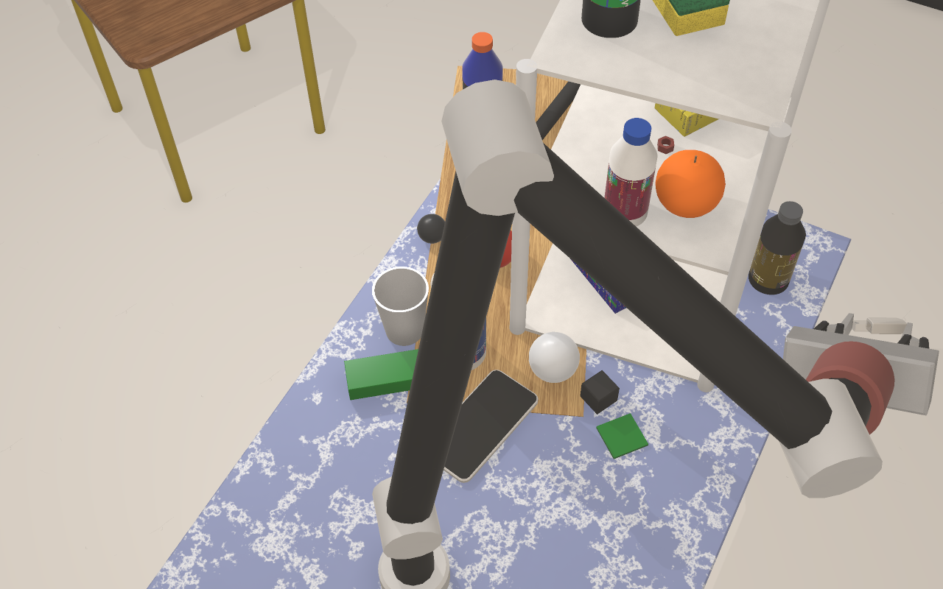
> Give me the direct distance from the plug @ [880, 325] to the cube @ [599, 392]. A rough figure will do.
44 cm
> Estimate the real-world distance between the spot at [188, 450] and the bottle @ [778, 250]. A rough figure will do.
137 cm
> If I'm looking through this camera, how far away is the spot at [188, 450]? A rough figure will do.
238 cm
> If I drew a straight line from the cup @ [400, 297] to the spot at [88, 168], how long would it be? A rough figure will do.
158 cm
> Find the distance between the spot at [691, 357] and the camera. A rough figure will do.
84 cm
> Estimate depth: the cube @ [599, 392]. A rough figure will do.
147 cm
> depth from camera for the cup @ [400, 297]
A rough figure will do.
155 cm
